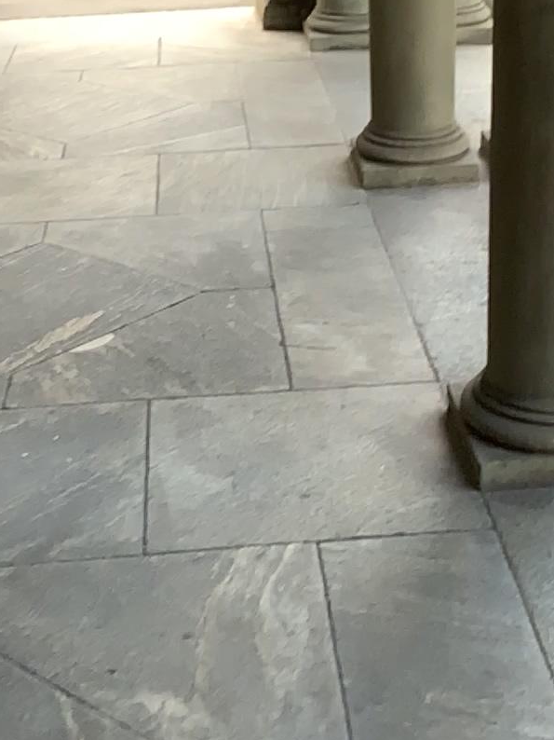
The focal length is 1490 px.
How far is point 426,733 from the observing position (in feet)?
11.2

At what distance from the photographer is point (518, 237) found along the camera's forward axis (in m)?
4.24

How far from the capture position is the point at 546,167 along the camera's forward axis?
4107mm

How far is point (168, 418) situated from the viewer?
493cm

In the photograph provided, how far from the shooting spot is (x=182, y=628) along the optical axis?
3.86 m

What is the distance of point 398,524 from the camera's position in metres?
4.28

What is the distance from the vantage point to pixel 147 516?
14.4 ft
